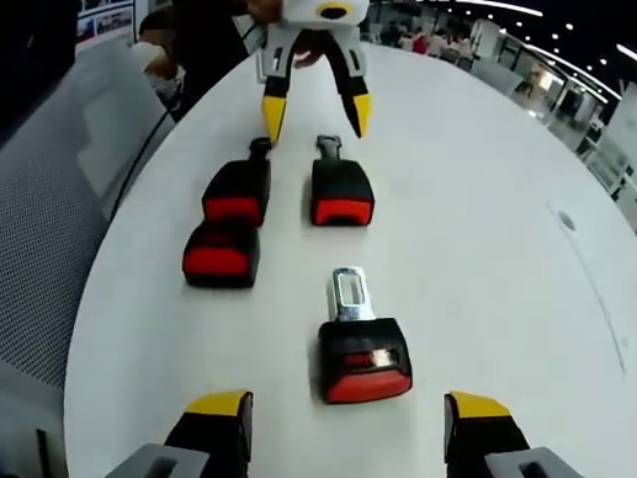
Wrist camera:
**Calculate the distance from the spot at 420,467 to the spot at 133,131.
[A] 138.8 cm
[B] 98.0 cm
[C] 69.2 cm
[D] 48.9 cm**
D

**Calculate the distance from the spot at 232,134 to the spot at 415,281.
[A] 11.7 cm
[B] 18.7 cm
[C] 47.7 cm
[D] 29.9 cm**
D

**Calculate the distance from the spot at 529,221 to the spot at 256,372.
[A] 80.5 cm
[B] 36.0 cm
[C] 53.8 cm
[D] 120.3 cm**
B

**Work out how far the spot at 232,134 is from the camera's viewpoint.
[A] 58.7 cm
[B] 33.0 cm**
B

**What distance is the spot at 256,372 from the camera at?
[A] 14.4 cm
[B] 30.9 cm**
A

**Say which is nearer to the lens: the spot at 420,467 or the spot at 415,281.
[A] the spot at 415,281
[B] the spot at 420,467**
B

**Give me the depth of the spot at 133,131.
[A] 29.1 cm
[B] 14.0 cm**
A

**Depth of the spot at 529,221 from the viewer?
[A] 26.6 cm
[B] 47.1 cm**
A

